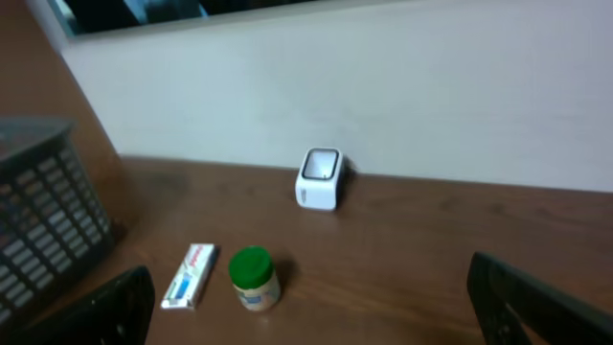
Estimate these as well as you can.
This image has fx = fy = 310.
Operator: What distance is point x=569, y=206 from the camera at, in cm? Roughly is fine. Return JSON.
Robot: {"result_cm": 56}
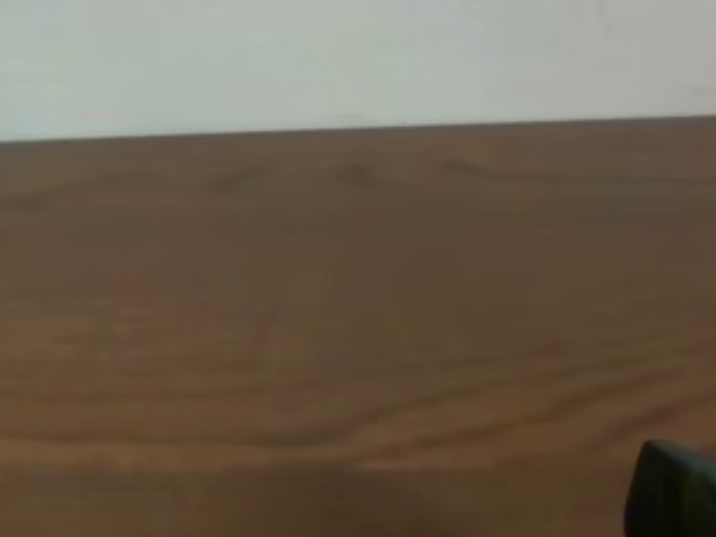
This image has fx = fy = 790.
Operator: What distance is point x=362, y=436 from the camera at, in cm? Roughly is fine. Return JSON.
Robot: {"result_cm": 34}
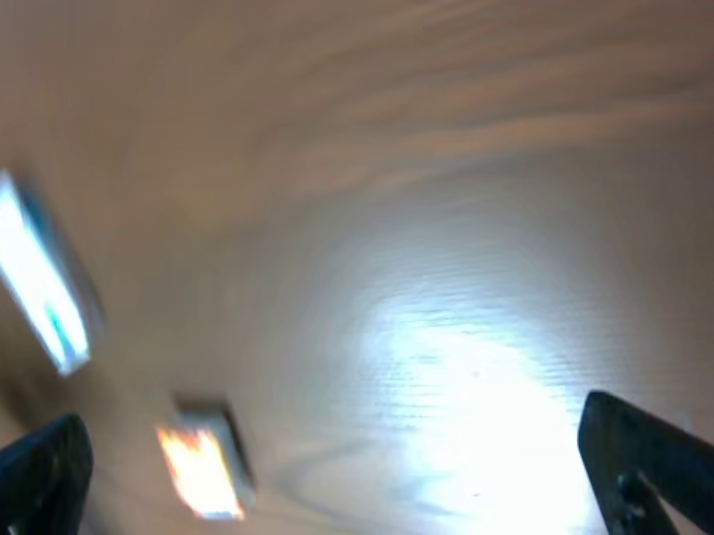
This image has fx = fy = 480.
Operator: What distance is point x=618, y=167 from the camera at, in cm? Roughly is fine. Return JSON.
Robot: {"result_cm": 25}
